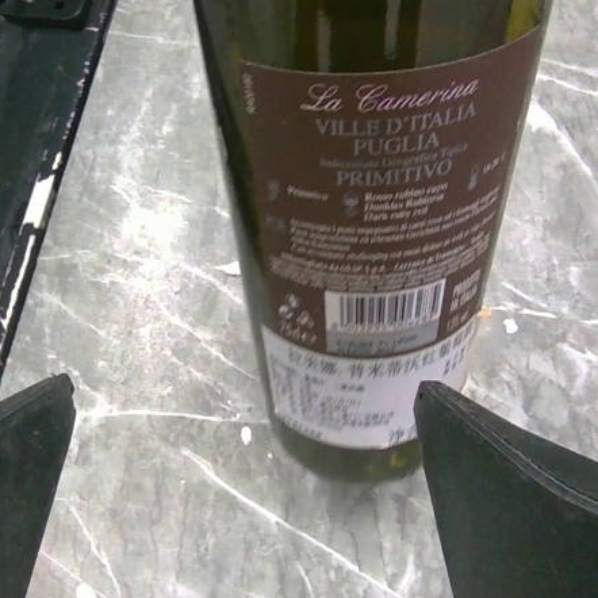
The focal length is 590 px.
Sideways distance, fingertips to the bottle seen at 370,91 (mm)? right 26 millimetres
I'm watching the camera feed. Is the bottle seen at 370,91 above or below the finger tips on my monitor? above
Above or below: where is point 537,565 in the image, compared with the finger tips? below
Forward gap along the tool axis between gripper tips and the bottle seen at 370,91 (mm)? 24 millimetres
